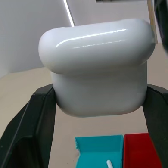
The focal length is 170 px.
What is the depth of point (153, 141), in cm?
8.1
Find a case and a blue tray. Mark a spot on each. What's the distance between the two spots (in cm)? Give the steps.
Case: at (97, 77), depth: about 8.0 cm
Blue tray: at (92, 142), depth: about 24.1 cm
Offset across the image: about 8.9 cm
Depth offset = 24.1 - 8.0 = 16.1 cm
Total distance = sqrt(offset across the image^2 + depth offset^2) = sqrt(8.9^2 + 16.1^2) = 18.4 cm
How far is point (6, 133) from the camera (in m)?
0.062
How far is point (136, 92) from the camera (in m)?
0.083
